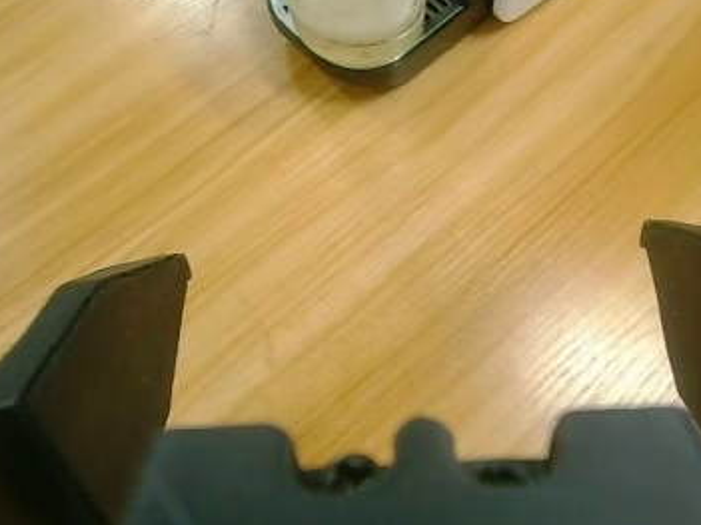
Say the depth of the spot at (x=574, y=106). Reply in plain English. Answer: Close to 0.307 m.
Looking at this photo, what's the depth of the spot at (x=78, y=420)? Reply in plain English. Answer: 0.085 m or so.
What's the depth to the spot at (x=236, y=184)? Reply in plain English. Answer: Around 0.298 m.
